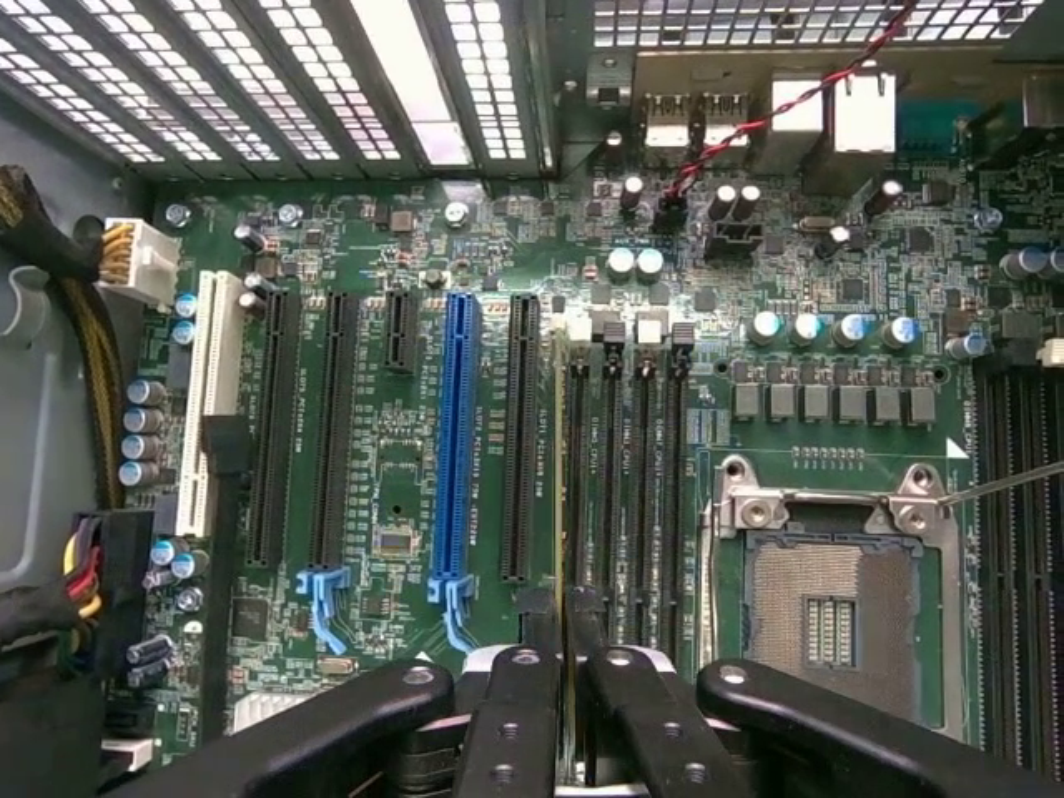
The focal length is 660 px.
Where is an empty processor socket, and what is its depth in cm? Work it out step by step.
Pixel: (832, 614)
Edge pixels: (751, 625), (915, 628)
Size in the image = √((915 − 751)² + (628 − 625)²) = 164 px
True size ≈ 4.8 cm
Distance from the camera = focal length × true size / size in the image = 660 × 4.8 / 164 = 19.3 cm
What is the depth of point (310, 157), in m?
0.213
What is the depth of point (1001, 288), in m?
0.203
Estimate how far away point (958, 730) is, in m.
0.189
